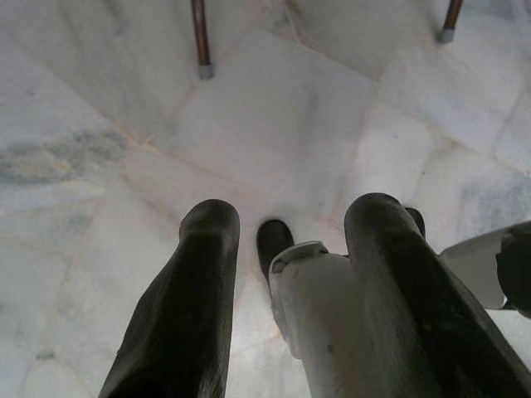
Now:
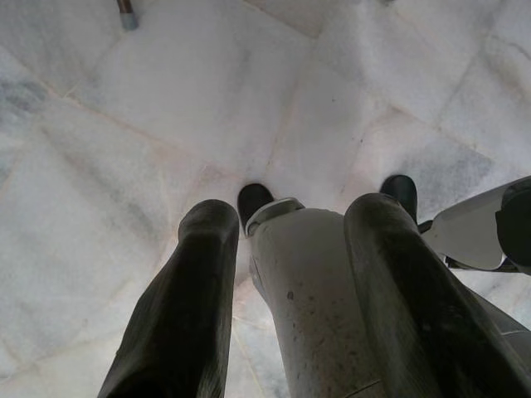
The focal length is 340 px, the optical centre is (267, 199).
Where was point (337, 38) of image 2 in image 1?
[396, 79]
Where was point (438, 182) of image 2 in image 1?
[496, 208]
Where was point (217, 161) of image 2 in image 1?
[290, 199]
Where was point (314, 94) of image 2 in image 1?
[377, 132]
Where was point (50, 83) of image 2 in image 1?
[130, 132]
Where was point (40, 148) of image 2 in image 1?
[120, 194]
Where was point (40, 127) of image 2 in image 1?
[120, 174]
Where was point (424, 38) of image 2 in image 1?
[475, 75]
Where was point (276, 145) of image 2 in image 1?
[345, 181]
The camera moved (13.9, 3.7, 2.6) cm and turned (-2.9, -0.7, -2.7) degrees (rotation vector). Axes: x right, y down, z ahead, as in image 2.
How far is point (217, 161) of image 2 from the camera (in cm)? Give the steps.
Match in image 1: (290, 199)
Lens distortion: small
Without the rotation = (290, 199) rotated by (2.9, 0.7, 2.7) degrees = (295, 183)
Disparity in x = 295 - 217 = 78 px
Pixels from centre = 295 - 267 = 28 px
Depth = (focal length × move right - pixels from centre × move ahead) / disparity = (340 × 13.9 - 28 × 2.6) / 78 = (4726 - 72.8) / 78 = 4653.2 / 78 = 59.7 cm
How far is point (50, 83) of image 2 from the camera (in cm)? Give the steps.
Match in image 1: (130, 132)
Lens distortion: small
Without the rotation = (130, 132) rotated by (2.9, 0.7, 2.7) degrees = (137, 108)
Disparity in x = 137 - 50 = 87 px
Pixels from centre = 137 - 267 = -130 px
Depth = (focal length × move right - pixels from centre × move ahead) / disparity = (340 × 13.9 - (-130) × 2.6) / 87 = (4726 - (-338)) / 87 = 5064 / 87 = 58.2 cm
